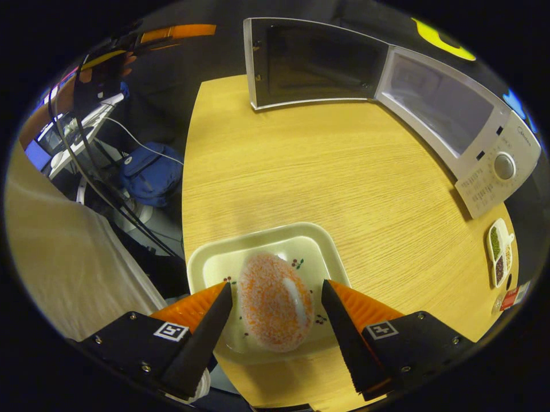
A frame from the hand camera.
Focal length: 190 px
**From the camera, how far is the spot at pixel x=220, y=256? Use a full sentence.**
The spot at pixel x=220, y=256 is at a depth of 18.4 centimetres.

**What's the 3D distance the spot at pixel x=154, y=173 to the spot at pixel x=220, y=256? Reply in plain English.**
Straight-line distance, the spot at pixel x=154, y=173 to the spot at pixel x=220, y=256: 67.5 centimetres.

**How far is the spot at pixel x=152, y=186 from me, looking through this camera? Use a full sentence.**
The spot at pixel x=152, y=186 lies at roughly 61.1 centimetres from the camera.

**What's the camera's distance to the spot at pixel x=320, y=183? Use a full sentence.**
From the lens, the spot at pixel x=320, y=183 is about 23.1 centimetres away.

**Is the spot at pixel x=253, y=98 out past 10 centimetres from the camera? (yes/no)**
yes

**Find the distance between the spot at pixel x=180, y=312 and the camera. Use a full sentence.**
The spot at pixel x=180, y=312 lies at roughly 8.7 centimetres from the camera.

